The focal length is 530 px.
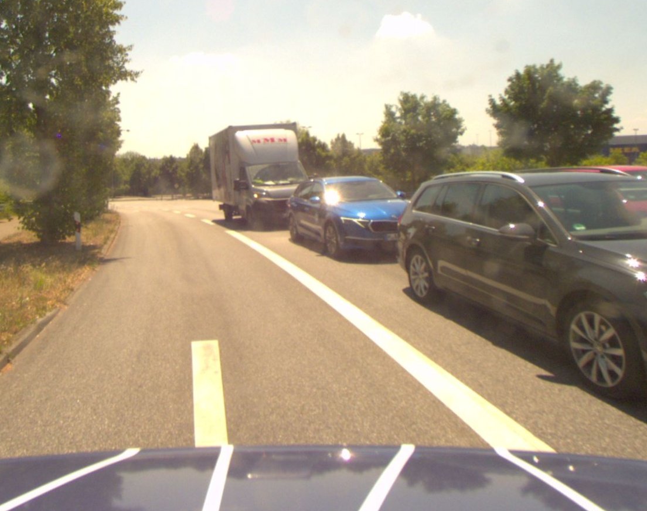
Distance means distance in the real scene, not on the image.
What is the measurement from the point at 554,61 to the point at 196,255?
33012 millimetres

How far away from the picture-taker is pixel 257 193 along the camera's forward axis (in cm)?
1549

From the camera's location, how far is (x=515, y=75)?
35.7m

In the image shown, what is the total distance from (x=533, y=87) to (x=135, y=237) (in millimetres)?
28806

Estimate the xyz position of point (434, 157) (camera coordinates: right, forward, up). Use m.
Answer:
(8.31, 43.50, 7.84)

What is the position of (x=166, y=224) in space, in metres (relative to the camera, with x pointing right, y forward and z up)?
(-6.26, 20.30, 1.16)

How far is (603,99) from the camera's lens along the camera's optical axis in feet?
115

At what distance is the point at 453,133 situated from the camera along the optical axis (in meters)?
42.3

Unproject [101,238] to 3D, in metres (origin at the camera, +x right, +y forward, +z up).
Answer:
(-6.42, 14.58, 0.44)

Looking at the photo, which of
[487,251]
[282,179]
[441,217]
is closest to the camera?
[487,251]

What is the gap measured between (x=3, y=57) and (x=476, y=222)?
10.2 metres

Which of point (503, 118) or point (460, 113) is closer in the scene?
point (503, 118)

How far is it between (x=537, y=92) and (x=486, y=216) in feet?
111

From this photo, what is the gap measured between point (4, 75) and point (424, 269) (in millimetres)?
9624

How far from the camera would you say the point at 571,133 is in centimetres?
3505

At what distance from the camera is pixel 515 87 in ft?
123

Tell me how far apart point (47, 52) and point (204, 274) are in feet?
26.5

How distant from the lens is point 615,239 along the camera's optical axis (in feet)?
17.7

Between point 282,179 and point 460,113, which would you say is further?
point 460,113

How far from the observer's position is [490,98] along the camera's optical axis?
121 ft

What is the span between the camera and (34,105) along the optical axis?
10350 mm

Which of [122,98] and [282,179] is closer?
[282,179]

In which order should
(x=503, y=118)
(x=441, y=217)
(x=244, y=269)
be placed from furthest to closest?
1. (x=503, y=118)
2. (x=244, y=269)
3. (x=441, y=217)
